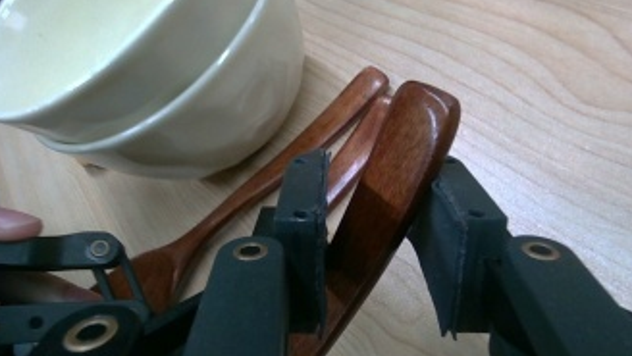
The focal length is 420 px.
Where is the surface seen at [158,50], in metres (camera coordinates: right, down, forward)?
(-0.044, -0.036, 0.118)

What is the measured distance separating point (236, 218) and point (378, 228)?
10.8 cm

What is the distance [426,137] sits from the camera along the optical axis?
8.1 centimetres

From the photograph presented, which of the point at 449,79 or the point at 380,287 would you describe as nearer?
the point at 380,287

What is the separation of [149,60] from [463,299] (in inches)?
4.01

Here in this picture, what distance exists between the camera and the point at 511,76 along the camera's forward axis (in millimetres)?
157

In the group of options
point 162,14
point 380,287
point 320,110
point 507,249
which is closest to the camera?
point 507,249

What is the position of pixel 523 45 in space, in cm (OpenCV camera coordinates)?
(8.3, -5.3, 16.1)

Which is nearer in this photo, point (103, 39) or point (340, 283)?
point (340, 283)

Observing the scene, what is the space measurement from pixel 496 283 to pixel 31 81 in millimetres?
185

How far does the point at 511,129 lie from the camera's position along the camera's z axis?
0.147 m

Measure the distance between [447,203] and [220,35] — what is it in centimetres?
9.0

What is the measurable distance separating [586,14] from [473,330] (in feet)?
0.466

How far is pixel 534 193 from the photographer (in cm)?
13.4

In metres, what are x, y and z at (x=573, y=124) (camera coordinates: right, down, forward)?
(0.089, -0.019, 0.138)

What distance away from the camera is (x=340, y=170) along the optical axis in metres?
0.166

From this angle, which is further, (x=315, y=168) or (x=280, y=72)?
(x=280, y=72)

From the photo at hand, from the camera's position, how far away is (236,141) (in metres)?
0.166

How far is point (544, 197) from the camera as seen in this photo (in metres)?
0.132

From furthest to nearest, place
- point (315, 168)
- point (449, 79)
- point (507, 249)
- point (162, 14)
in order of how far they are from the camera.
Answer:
point (449, 79) → point (162, 14) → point (315, 168) → point (507, 249)

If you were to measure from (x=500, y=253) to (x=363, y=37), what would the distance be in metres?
0.154

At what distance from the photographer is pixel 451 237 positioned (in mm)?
75

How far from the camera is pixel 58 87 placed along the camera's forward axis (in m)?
0.182
